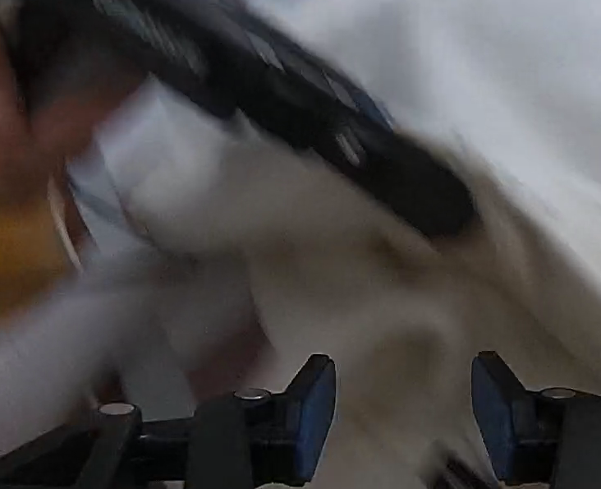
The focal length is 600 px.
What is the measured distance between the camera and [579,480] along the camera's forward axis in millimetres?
63

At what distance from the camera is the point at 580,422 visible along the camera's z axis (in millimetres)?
77

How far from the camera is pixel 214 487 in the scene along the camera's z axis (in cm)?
6.8

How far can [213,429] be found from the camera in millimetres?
82

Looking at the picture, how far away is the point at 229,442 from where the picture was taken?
7.8 cm

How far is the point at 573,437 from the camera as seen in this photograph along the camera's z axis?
2.89 inches

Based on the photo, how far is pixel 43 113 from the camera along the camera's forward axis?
18.9 cm

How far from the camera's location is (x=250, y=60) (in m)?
0.139
